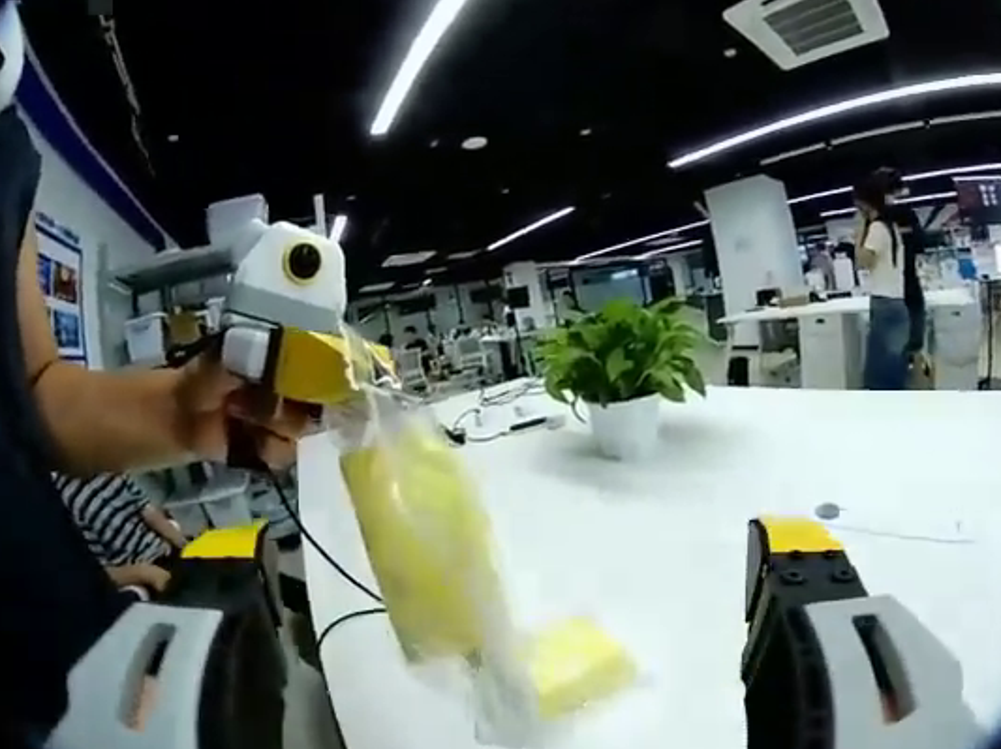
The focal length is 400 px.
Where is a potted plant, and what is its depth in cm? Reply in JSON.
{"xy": [624, 359], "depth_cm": 70.7}
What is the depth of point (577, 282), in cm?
579.9
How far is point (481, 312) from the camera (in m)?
5.866
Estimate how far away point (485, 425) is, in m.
1.224
